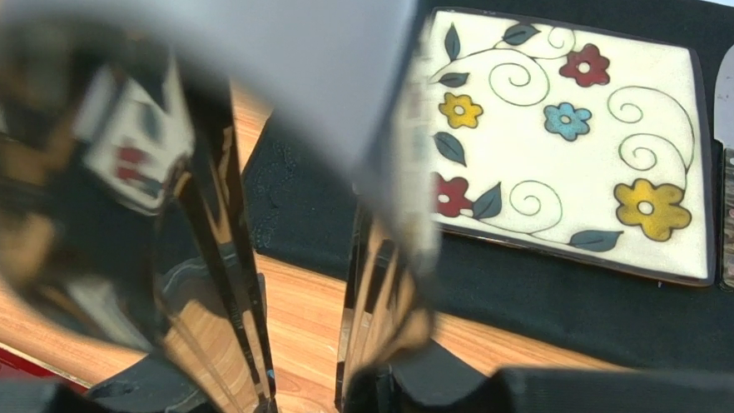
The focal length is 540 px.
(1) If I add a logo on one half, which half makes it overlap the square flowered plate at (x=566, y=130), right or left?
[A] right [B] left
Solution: [A]
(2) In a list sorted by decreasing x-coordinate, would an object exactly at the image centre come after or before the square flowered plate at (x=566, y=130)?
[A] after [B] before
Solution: [A]
